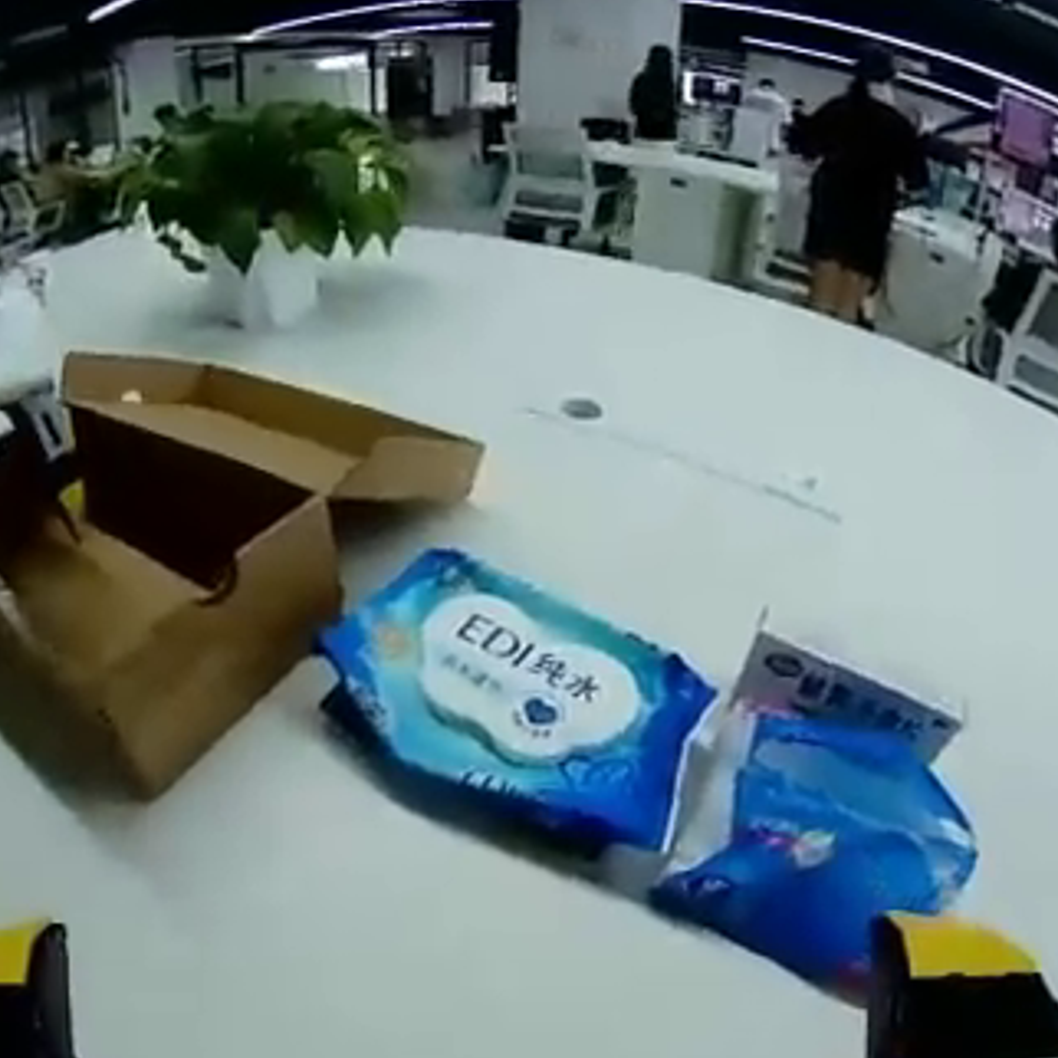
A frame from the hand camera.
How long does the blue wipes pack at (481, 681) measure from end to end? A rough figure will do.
roughly 17 centimetres
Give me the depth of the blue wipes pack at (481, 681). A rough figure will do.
roughly 32 centimetres
